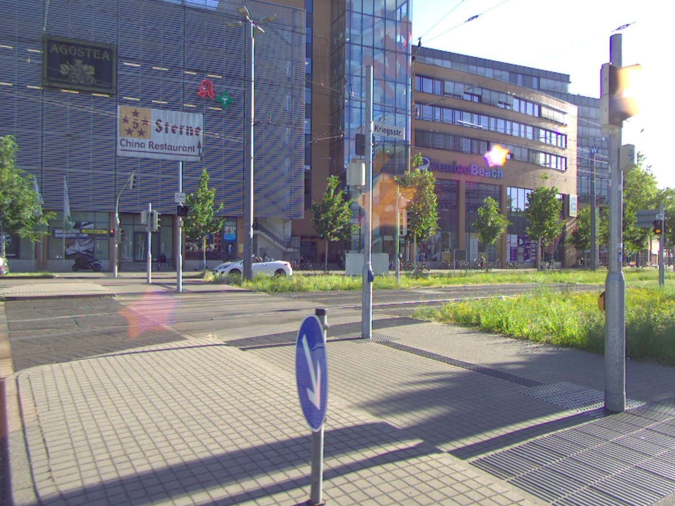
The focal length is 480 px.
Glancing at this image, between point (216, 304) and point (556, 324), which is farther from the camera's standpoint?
point (216, 304)

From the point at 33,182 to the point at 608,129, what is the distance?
3799cm

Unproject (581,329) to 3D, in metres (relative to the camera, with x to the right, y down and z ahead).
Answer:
(3.64, 1.11, 7.65)

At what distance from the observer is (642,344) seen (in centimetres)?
747

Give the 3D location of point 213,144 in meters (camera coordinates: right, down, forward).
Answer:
(-10.82, -9.14, 41.00)

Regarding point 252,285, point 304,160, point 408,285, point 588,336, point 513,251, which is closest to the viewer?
point 588,336

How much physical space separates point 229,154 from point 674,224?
4145 centimetres

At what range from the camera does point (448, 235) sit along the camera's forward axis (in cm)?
6024

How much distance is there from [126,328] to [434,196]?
22037 millimetres

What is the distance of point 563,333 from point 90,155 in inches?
1483

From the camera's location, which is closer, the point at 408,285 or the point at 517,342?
the point at 517,342

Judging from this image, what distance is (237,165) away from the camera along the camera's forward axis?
41936 mm

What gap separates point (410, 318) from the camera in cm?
1043

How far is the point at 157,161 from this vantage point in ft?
127

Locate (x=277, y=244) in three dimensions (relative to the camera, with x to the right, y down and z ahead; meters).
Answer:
(-5.78, -0.77, 45.43)

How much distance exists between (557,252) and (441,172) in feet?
89.1

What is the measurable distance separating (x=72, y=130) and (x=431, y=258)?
40654 mm

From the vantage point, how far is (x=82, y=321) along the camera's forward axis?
9197 mm

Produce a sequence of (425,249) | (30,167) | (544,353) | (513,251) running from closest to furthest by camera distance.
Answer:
(544,353) < (30,167) < (425,249) < (513,251)

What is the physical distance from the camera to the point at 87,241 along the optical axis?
37100 mm

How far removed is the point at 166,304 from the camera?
1230 cm

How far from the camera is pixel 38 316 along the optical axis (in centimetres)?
968

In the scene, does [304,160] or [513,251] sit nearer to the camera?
[304,160]
